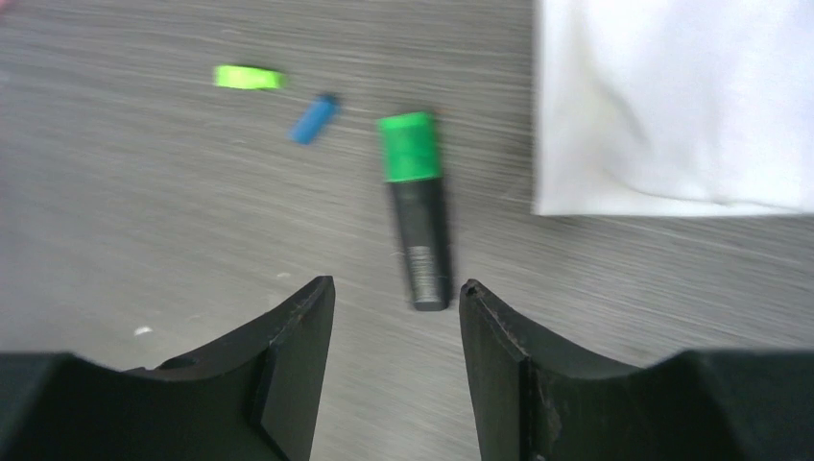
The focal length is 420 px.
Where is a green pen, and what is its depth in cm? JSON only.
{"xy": [414, 173], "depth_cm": 21.0}
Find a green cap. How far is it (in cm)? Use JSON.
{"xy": [408, 130], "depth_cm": 20.6}
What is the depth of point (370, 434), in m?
0.290
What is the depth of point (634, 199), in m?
0.182
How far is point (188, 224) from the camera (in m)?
0.310
